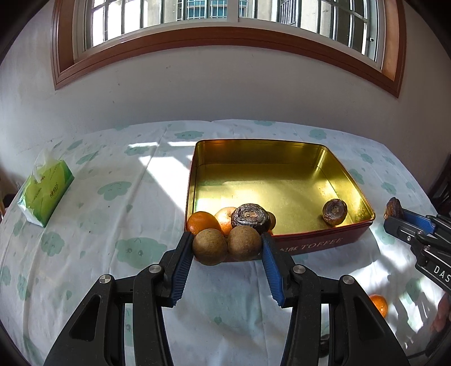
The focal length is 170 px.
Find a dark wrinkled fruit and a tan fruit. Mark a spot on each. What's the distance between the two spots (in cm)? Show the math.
Dark wrinkled fruit: pixel (334, 210), depth ≈ 20.5 cm
Tan fruit: pixel (209, 243), depth ≈ 10.4 cm
Gap across the image ≈ 15.9 cm
Depth gap = 20.5 − 10.4 = 10.1 cm
Total distance = √(gap across the image² + depth gap²) = √(15.9² + 10.1²) = 18.8 cm
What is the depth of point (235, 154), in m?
0.290
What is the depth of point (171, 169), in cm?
29.1
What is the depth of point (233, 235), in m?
0.110
